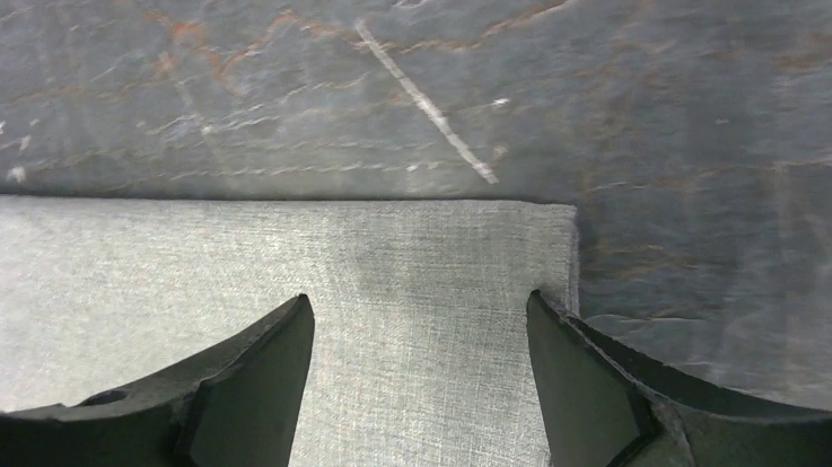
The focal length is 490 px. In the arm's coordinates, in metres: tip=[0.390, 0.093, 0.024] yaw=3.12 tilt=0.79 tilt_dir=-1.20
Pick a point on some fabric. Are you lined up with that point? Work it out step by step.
Fabric: at (99, 285)
Spot straight below the gripper: (437, 293)
Error right in the picture ≈ -0.167 m
Error up in the picture ≈ -0.012 m
Picture right, in the arm's axes = (cos(yaw), sin(yaw)) = (cos(3.12), sin(3.12)) = (-1.000, 0.022)
Picture up, in the arm's axes = (-sin(yaw), cos(yaw)) = (-0.022, -1.000)
Move = error right × picture right + error up × picture up = -0.167 × (-1.000, 0.022) + (-0.012) × (-0.022, -1.000) = (0.167, 0.008) m
Goal = tip + move = (0.390, 0.093) + (0.167, 0.008) = (0.557, 0.101) m
Distance to move = √(0.167² + 0.008²) = 0.167 m
Lined up (within 0.02 m)? 0.167 ≥ 0.02, so no
